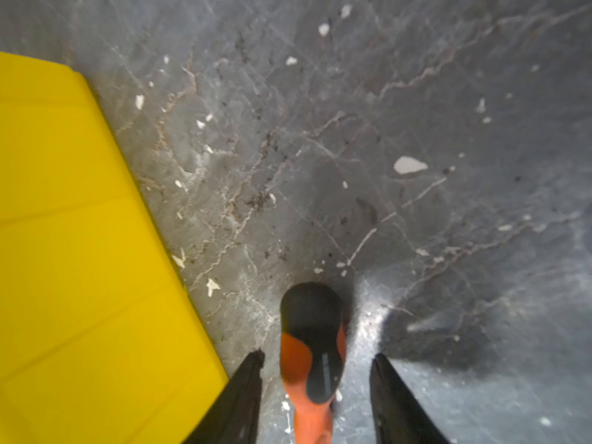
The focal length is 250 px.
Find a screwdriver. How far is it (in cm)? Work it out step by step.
Pixel: (313, 347)
Endpoints: (280, 363), (344, 363)
Size in the image = 344 − 280 = 64 px
Physical size ≈ 2.3 cm
Distance = focal length × physical size ÷ size in the image = 250 × 2.3 ÷ 64 = 9.0 cm
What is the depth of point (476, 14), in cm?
6.1
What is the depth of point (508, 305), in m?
0.08
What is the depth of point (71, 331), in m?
0.10
